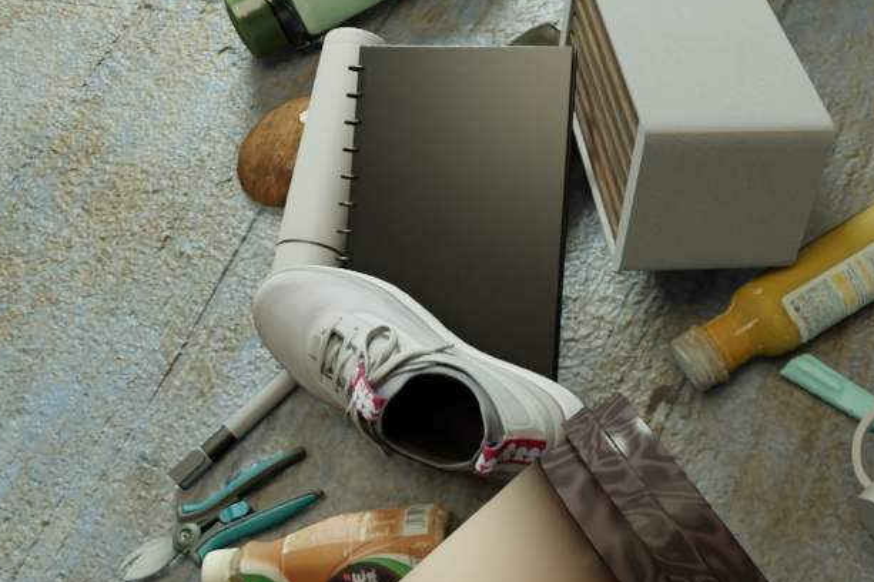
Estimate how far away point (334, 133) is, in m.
0.974
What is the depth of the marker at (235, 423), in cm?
93.9
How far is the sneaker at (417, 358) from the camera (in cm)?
85.1
